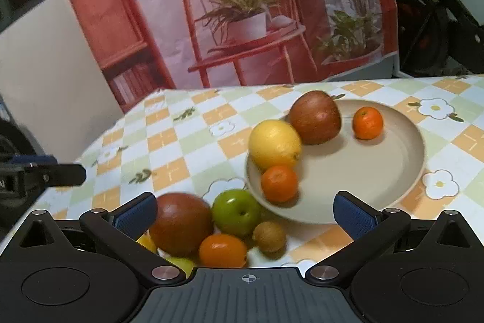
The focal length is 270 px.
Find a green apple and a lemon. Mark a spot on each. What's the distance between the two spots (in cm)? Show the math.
Green apple: at (236, 211), depth ~ 22.7 cm
Lemon: at (275, 142), depth ~ 27.3 cm
Difference in the image plane ~ 6.9 cm
Depth difference = 27.3 - 22.7 = 4.6 cm
Total distance = sqrt(difference in the image plane**2 + depth difference**2) = sqrt(6.9**2 + 4.6**2) = 8.3 cm
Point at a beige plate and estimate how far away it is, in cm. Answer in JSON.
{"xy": [381, 168], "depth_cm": 25.4}
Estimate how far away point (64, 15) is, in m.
0.899
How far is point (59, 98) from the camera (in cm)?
103.5
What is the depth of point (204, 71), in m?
0.926
